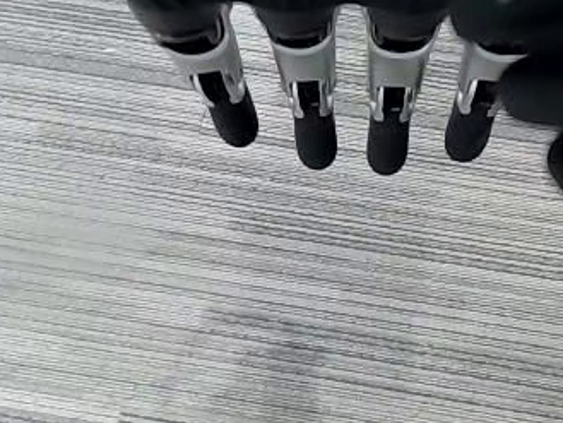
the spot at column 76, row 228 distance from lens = 64.7 cm
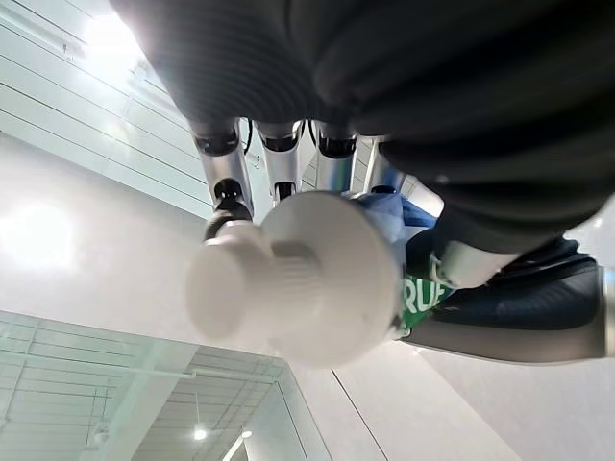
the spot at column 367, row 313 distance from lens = 9.8 cm
